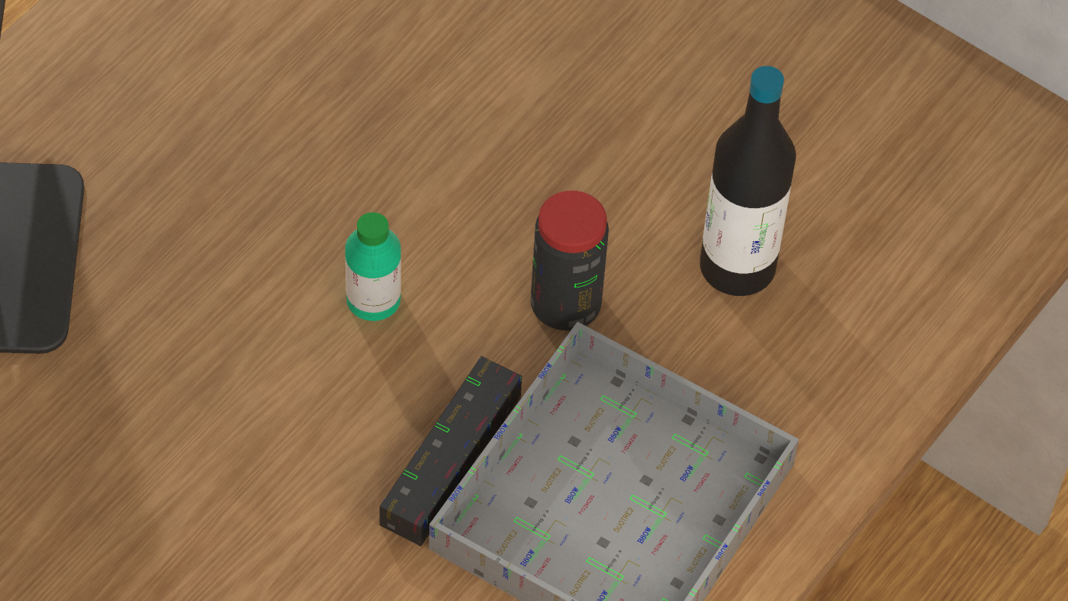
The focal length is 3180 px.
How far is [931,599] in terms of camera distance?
382.5 centimetres

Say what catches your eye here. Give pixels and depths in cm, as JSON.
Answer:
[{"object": "jar", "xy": [569, 260], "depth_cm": 298.0}]

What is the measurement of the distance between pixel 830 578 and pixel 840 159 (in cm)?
78.6

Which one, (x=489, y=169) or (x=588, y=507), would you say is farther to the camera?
(x=489, y=169)

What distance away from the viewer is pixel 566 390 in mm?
3047

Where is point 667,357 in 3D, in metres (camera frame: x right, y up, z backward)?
(0.129, -0.055, -3.076)

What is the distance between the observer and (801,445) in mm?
3027

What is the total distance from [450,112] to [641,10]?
0.789 ft

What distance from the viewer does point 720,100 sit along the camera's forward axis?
325.0 centimetres

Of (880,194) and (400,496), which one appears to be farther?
(880,194)

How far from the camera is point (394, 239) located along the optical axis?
3021 mm

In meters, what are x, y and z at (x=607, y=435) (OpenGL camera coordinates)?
(0.070, -0.128, -3.021)

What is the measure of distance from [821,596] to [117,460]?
3.710 feet

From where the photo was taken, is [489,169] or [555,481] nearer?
[555,481]

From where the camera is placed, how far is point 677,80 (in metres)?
3.262

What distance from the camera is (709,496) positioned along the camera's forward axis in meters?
2.989

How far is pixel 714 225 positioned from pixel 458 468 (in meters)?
0.346

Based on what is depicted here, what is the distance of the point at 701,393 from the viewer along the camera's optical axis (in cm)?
299.9
